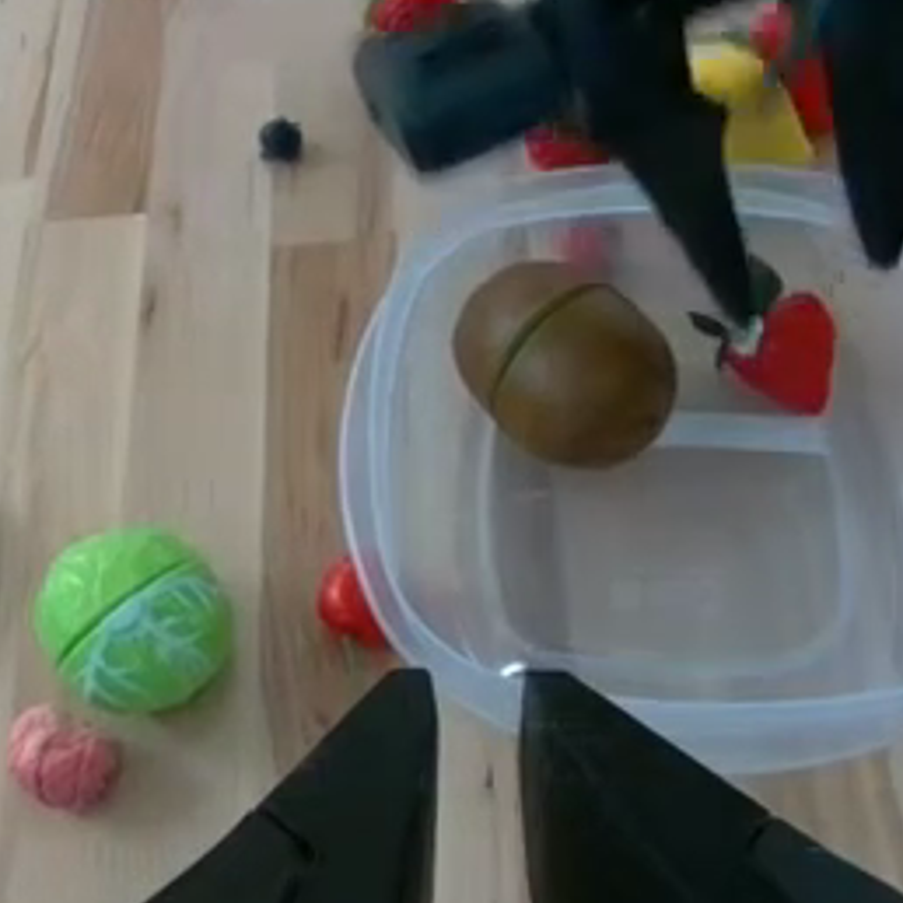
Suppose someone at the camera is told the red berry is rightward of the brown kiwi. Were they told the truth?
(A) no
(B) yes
A
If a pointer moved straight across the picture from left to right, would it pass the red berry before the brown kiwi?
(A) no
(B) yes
B
